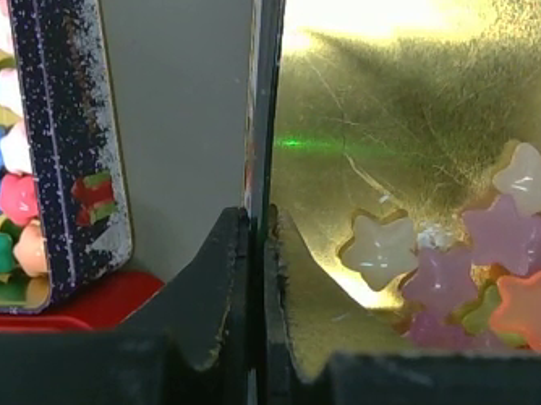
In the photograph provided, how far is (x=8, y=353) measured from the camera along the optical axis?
0.113ft

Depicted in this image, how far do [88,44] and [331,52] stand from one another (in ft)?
0.385

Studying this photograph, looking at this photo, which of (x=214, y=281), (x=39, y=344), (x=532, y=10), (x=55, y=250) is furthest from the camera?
(x=55, y=250)

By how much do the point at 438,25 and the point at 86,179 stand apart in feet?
0.479

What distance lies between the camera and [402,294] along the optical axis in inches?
7.75

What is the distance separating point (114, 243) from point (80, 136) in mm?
49

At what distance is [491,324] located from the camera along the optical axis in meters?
0.197

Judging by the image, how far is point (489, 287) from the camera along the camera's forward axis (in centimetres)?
19.5

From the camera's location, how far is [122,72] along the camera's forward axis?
26.7 centimetres

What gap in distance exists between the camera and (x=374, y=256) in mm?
195

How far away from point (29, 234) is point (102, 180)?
49mm

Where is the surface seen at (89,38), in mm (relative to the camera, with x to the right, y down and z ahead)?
(-75, -68, 256)

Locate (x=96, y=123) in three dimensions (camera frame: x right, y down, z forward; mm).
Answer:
(-72, -33, 258)

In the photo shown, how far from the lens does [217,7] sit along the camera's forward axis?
24.6 centimetres

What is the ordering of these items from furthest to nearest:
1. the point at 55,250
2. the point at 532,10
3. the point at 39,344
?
the point at 55,250 → the point at 532,10 → the point at 39,344

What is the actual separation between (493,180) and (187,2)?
0.138m

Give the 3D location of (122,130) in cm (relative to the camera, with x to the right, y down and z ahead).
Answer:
(-6.5, -3.2, 27.3)

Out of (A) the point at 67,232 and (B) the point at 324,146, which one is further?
(A) the point at 67,232

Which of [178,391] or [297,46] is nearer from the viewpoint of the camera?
[178,391]

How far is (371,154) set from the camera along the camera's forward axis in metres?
0.192

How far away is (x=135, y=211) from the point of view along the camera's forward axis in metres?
0.280

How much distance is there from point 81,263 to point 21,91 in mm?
70

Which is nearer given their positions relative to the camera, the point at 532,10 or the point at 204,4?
the point at 532,10
